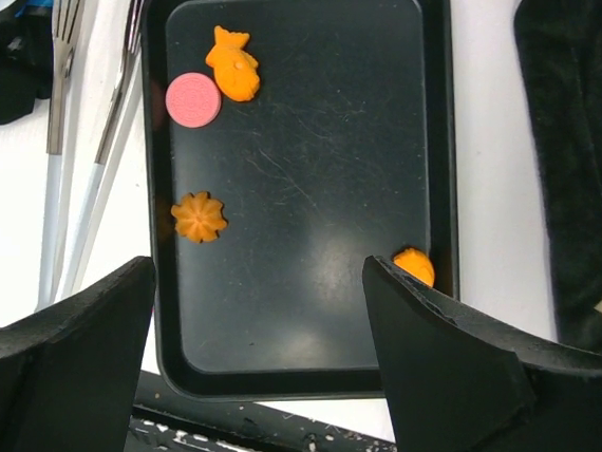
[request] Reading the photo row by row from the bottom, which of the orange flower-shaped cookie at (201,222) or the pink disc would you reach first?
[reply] the orange flower-shaped cookie
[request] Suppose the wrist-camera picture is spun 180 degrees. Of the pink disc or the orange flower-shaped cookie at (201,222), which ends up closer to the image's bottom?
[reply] the pink disc
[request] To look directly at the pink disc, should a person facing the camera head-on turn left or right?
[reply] right
